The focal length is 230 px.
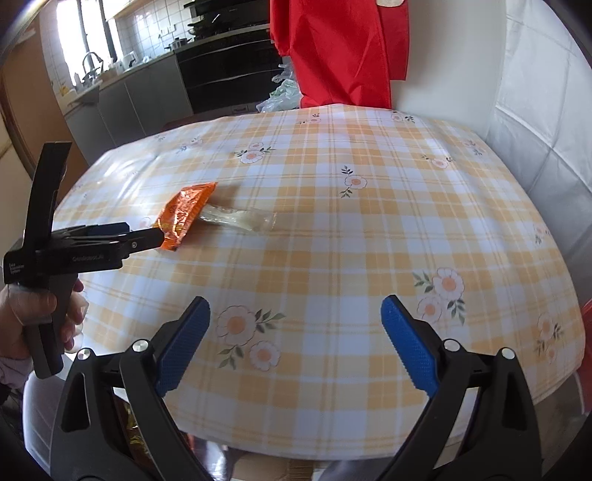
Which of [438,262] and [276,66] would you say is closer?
[438,262]

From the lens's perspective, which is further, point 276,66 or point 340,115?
point 276,66

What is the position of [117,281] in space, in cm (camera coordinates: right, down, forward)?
(-23.6, 5.8, 22.8)

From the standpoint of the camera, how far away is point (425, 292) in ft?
0.621

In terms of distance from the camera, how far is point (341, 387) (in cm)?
14.9

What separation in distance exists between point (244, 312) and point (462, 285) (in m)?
0.220

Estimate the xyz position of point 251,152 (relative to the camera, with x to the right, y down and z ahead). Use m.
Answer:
(-0.078, -0.144, 0.365)

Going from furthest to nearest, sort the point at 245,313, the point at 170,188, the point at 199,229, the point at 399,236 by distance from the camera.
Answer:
the point at 170,188 → the point at 199,229 → the point at 399,236 → the point at 245,313

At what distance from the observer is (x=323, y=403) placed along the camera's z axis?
0.466 ft

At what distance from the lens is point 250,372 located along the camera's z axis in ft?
0.534

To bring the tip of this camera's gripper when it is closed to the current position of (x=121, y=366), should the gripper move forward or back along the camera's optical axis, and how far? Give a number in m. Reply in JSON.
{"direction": "back", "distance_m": 0.078}

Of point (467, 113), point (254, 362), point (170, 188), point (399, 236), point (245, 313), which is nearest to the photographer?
point (254, 362)

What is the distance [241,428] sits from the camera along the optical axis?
0.430 ft

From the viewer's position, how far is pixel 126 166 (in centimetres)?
43.3

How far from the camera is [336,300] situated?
197 millimetres

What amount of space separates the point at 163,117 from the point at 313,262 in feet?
7.552

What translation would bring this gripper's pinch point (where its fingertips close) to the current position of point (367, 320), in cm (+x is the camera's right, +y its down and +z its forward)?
(6.1, 3.6, 5.2)

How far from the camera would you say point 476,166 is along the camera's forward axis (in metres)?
0.304

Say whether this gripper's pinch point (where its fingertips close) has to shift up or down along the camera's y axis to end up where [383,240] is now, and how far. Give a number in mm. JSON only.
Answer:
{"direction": "up", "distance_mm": 33}

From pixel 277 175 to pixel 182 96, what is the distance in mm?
2001

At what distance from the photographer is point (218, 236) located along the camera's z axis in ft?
0.840

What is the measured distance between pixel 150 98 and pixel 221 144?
187.7 cm

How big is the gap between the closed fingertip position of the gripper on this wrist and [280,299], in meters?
0.078

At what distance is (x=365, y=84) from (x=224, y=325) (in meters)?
0.505

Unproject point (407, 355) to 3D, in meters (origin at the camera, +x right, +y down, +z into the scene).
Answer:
(0.046, 0.049, 0.077)

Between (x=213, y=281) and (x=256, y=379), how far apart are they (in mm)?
107

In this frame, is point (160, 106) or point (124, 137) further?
point (160, 106)
